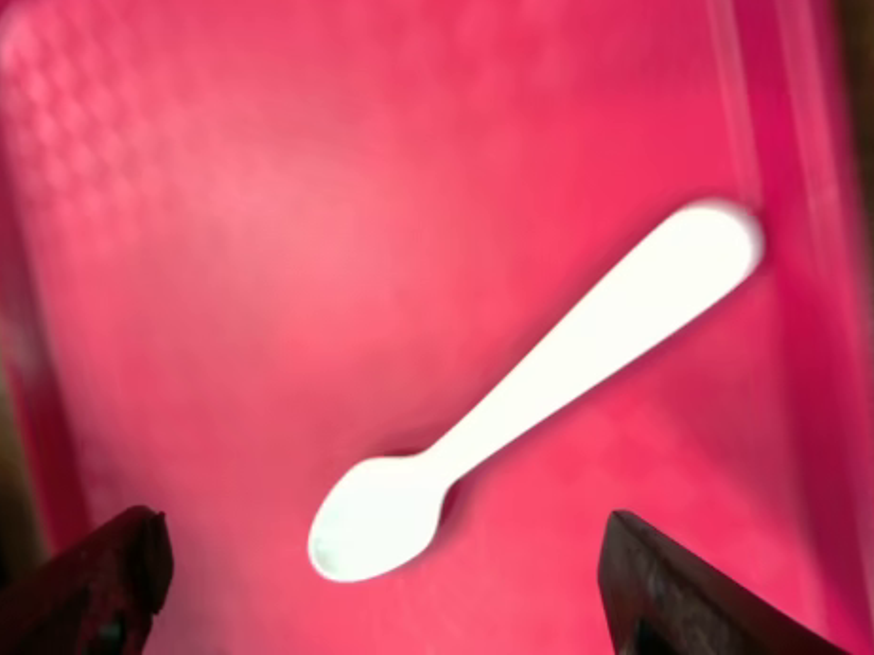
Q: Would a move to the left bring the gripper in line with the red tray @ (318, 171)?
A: yes
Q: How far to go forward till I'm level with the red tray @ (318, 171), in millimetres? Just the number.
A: 126
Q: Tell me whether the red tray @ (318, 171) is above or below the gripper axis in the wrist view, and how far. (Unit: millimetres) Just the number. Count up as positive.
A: 31
